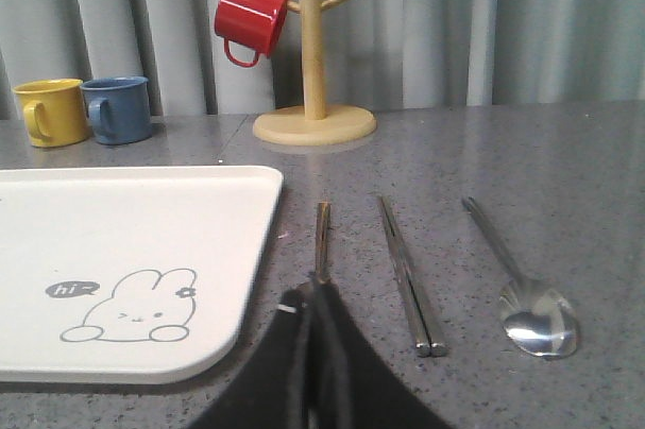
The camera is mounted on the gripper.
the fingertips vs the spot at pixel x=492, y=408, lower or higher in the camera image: higher
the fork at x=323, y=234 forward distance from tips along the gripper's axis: 23 centimetres
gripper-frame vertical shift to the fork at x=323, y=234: 9 centimetres down
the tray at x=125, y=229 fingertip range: 30 centimetres
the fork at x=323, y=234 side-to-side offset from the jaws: 1 centimetre to the right
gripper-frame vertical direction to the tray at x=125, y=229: down
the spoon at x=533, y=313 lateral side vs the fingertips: right
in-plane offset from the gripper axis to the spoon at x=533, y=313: 12 centimetres right / 9 centimetres down
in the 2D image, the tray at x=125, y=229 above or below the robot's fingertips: above
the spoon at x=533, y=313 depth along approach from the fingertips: 14 centimetres
